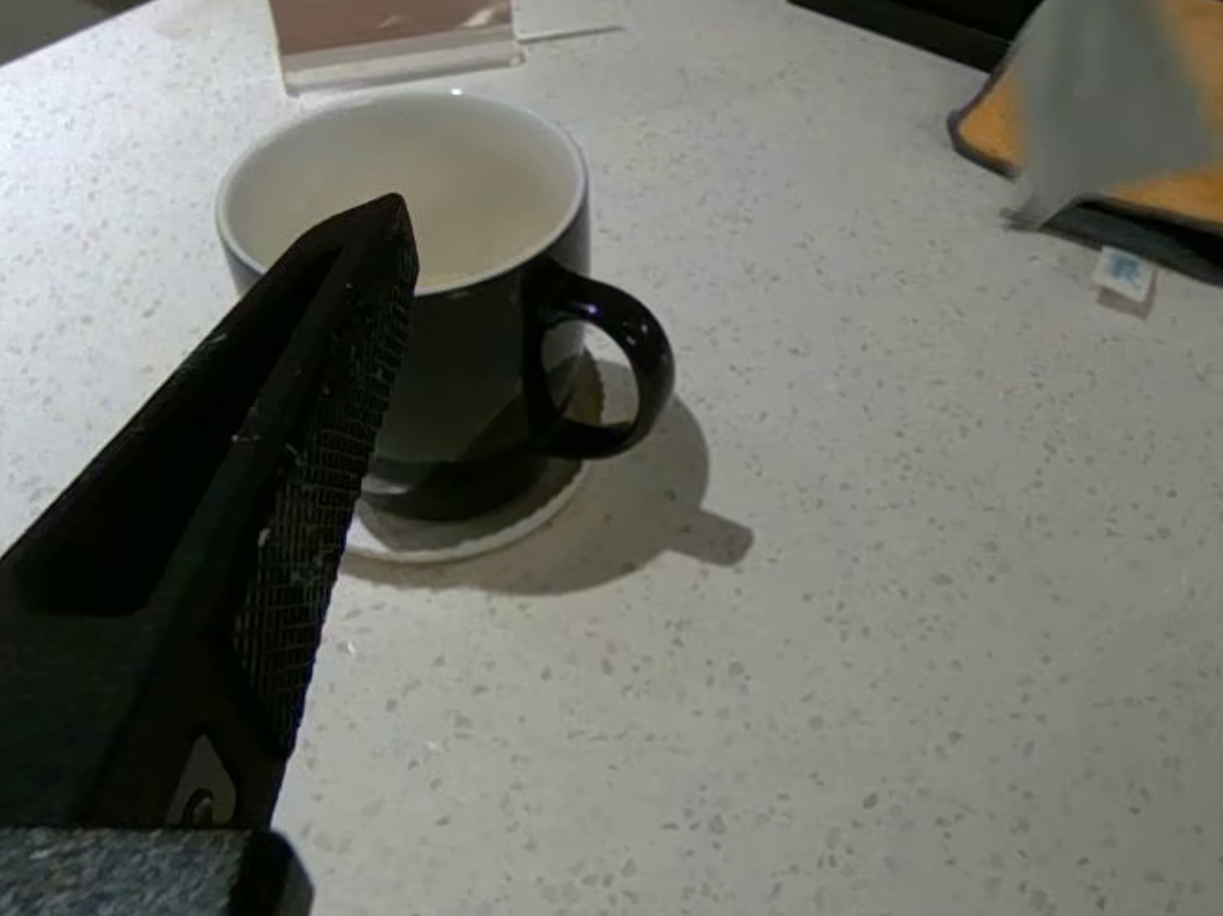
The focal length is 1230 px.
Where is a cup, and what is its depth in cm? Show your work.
Location: (472, 156)
Endpoints: (354, 103), (533, 484)
Span in pixels = sqrt((533 - 354)**2 + (484 - 103)**2) = 421 px
Physical span ~ 11.7 cm
Depth = focal length * physical span / span in pixels = 1230 * 11.7 / 421 = 34.2 cm
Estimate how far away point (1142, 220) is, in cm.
46.5
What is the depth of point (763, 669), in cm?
32.1
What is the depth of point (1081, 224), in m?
0.47
